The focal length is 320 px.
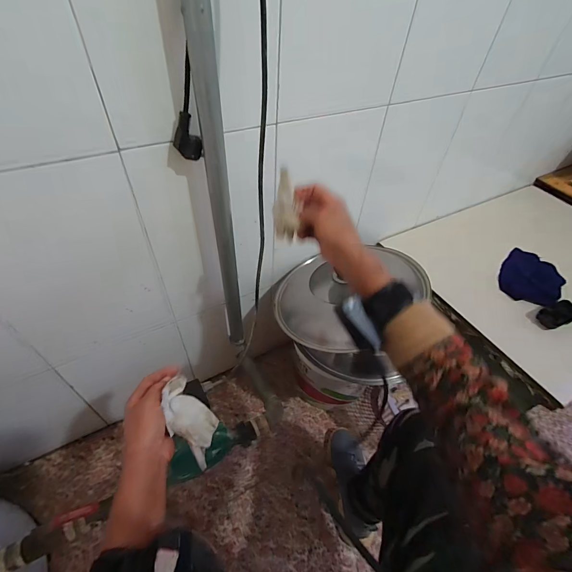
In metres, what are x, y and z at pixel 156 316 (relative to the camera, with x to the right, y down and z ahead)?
(-0.286, 0.067, 0.712)

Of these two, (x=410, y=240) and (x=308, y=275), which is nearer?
(x=308, y=275)

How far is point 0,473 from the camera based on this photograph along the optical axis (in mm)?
767

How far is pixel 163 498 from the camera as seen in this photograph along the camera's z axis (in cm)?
36.2

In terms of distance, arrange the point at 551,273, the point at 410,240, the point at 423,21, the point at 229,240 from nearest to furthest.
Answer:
the point at 229,240, the point at 423,21, the point at 551,273, the point at 410,240

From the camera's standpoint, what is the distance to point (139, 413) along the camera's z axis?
1.253 feet

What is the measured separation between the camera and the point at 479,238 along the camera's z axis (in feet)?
3.841

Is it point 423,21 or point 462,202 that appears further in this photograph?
point 462,202

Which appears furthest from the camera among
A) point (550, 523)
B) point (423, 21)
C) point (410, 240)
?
point (410, 240)

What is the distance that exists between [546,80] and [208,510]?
1.378 metres

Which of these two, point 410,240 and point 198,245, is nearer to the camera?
point 198,245

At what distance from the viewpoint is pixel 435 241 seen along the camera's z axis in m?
1.159

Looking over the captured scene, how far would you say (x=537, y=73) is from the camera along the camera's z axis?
2.608ft

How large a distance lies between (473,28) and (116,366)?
106.0 cm

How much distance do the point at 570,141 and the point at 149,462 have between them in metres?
1.580

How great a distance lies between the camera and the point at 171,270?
2.043 feet

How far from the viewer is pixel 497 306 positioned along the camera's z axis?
3.321 feet

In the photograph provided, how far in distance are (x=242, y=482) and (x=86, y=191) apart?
0.741 meters

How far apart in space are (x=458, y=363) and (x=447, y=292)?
0.916 meters

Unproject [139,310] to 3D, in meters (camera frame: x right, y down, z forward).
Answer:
(-0.308, 0.052, 0.678)

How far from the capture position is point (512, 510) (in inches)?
8.57

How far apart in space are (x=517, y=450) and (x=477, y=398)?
2.51 inches

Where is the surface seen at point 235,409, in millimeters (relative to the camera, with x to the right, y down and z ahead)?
(-145, 356, 927)
